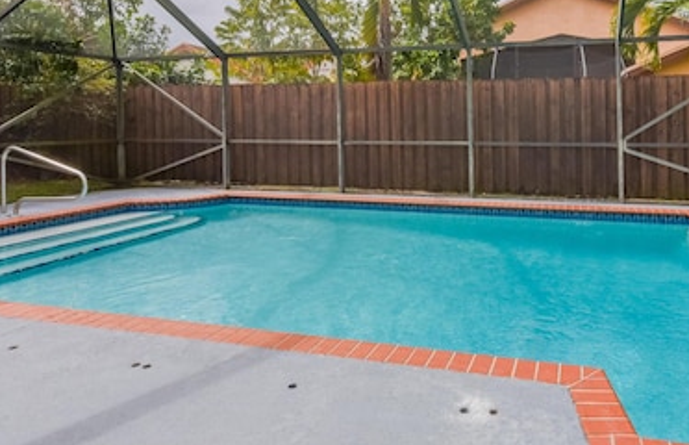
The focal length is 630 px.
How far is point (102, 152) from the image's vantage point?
12.1 metres

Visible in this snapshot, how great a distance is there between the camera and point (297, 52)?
10304 millimetres

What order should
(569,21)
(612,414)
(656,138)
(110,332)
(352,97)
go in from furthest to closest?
(569,21), (352,97), (656,138), (110,332), (612,414)

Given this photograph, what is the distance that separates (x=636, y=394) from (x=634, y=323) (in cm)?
127

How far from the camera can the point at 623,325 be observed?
449 cm

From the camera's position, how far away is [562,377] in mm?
2817

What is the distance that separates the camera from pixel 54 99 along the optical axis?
10673 mm

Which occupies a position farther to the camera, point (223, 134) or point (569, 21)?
point (569, 21)

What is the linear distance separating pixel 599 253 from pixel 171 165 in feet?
26.5

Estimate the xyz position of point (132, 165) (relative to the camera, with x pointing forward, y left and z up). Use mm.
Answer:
(12323, 4006, 1095)

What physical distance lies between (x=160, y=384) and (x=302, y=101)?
847 cm

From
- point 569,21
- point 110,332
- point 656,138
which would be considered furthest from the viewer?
point 569,21

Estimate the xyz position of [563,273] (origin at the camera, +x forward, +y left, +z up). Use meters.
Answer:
(6.07, -2.17, -0.50)

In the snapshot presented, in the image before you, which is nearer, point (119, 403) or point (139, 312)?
point (119, 403)

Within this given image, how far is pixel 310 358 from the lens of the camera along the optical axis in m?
3.19

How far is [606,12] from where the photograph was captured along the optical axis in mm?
17414

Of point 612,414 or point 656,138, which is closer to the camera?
point 612,414

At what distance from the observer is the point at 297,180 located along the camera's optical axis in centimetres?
1119

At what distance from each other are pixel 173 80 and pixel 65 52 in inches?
103

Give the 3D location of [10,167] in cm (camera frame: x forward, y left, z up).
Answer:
(1147, 579, 98)

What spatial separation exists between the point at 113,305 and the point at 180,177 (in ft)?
23.0

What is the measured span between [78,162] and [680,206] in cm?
993

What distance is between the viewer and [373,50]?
9.55 m
